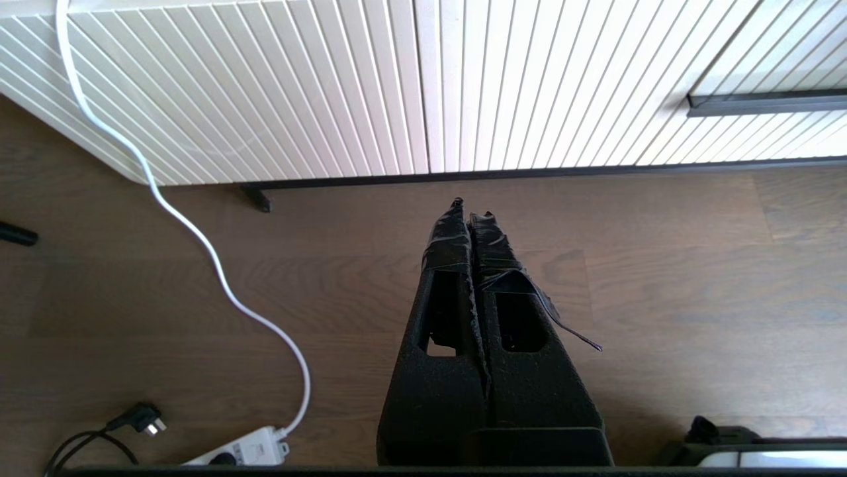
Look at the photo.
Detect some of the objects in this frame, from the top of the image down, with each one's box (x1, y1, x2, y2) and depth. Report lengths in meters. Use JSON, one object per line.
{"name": "white slatted cabinet", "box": [0, 0, 847, 185], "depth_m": 0.465}
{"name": "black power plug", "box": [105, 402, 167, 437], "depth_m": 0.654}
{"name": "white power strip", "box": [184, 426, 289, 466], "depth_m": 0.609}

